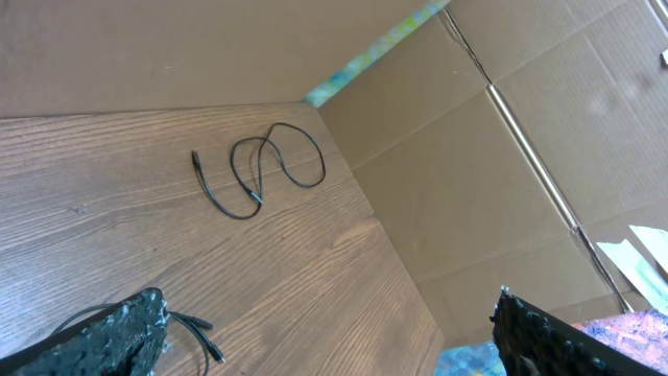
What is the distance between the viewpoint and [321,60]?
2.546 ft

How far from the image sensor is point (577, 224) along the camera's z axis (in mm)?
765

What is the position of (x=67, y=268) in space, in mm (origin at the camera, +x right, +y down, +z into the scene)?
(-317, 95, 398)

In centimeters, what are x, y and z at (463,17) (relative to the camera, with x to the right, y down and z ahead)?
(29.8, -39.5, 77.9)

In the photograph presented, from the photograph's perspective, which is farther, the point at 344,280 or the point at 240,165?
the point at 344,280

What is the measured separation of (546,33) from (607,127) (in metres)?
0.23

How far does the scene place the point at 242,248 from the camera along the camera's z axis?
1.964 ft

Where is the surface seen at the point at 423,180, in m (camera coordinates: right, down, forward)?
(0.238, -0.022, 0.918)

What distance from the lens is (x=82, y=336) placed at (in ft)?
0.21

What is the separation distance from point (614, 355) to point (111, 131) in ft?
2.00

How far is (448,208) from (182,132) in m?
0.67

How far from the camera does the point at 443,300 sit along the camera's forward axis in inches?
38.10

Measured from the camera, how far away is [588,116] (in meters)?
0.71

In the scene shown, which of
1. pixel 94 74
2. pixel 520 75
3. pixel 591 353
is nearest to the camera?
pixel 591 353

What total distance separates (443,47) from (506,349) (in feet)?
2.79

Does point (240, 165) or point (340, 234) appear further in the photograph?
point (340, 234)

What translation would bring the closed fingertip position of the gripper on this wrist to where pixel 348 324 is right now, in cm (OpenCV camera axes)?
(2.8, 25.2, 61.7)

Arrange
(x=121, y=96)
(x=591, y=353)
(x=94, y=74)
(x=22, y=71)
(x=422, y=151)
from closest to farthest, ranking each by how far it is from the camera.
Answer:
(x=591, y=353), (x=22, y=71), (x=94, y=74), (x=121, y=96), (x=422, y=151)

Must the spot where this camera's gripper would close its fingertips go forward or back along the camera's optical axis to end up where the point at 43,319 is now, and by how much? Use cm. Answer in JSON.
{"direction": "forward", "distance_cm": 26.9}

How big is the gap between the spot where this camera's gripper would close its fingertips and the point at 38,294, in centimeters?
43.3

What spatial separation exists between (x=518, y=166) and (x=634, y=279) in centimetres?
34.2

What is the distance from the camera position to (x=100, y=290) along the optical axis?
41.3 cm

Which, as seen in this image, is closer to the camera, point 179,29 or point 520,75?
point 179,29

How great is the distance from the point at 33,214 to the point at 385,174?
2.494 ft

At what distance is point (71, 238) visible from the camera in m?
0.41

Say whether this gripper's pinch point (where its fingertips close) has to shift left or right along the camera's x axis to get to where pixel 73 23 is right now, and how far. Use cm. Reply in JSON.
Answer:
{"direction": "left", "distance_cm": 27.4}

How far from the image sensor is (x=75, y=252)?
0.41m
